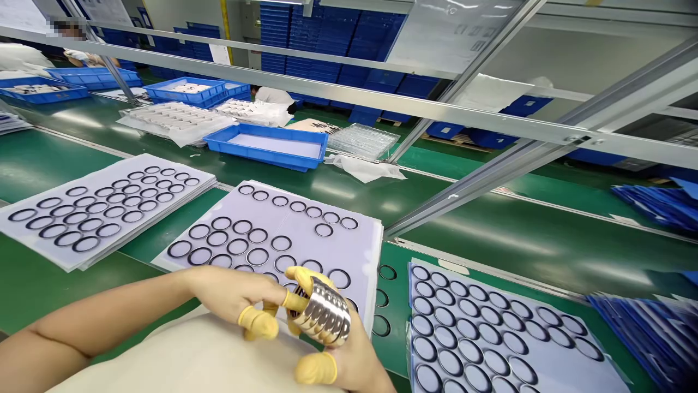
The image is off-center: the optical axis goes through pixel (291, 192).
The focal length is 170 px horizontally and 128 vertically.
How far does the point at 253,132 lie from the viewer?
41.14 inches

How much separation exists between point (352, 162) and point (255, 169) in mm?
544

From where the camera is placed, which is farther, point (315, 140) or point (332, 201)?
point (332, 201)

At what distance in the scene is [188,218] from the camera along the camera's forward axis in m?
0.672

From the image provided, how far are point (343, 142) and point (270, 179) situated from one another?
553 millimetres

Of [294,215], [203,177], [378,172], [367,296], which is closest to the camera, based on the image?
[367,296]

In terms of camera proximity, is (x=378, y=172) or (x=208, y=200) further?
(x=378, y=172)

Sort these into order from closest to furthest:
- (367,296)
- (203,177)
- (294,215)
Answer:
1. (367,296)
2. (294,215)
3. (203,177)

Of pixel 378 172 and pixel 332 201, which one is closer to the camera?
pixel 378 172

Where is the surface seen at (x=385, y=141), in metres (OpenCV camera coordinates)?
(0.623, -0.453, 1.144)

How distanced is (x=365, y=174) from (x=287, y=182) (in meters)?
0.449

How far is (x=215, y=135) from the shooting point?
0.858 metres

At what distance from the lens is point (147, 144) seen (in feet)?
3.390

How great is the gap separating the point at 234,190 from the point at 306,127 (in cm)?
93.4

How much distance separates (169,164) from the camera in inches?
30.63

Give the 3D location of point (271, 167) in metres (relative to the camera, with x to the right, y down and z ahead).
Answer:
(-0.113, -0.192, 0.978)

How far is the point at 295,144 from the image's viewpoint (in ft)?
3.032

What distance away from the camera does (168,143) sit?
3.344 ft

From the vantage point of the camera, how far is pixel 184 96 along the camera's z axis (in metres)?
1.146

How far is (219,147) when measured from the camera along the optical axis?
0.813 meters

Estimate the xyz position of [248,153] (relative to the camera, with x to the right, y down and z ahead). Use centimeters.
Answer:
(-20.3, -24.6, 81.1)

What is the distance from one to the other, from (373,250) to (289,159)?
573 mm

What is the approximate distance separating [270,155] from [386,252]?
694 millimetres
